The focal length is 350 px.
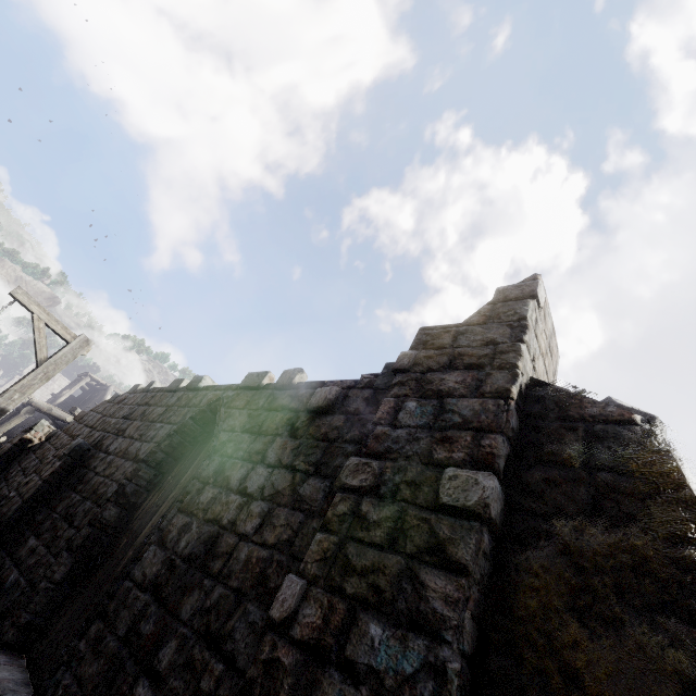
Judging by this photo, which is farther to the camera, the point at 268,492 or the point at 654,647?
the point at 268,492

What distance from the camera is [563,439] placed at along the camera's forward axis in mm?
2760

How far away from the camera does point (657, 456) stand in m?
2.32

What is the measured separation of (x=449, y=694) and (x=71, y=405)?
46.7 m

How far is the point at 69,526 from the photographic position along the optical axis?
593 centimetres

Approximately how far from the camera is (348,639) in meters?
2.17

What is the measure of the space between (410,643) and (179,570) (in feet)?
9.69

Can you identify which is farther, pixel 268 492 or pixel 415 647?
pixel 268 492

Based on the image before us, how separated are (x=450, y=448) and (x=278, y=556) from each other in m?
1.92

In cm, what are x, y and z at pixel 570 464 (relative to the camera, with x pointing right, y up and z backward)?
(163, -86, -255)

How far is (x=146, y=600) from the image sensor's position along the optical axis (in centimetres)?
374

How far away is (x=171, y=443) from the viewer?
20.7 ft

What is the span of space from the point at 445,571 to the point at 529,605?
19.5 inches

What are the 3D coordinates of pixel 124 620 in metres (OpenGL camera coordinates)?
(-2.37, -2.89, -3.70)

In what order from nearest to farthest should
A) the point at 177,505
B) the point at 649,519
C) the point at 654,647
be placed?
the point at 654,647
the point at 649,519
the point at 177,505

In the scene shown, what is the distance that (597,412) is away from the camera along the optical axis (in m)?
2.79

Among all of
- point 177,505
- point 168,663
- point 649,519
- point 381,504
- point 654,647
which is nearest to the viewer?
point 654,647

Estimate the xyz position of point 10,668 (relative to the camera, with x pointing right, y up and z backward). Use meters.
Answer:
(-4.19, -3.98, -4.32)

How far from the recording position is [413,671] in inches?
74.8

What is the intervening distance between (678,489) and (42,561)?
26.5 ft

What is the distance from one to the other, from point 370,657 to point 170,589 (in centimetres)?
270

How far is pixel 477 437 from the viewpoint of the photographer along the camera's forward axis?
281cm

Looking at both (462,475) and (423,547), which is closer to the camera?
(423,547)
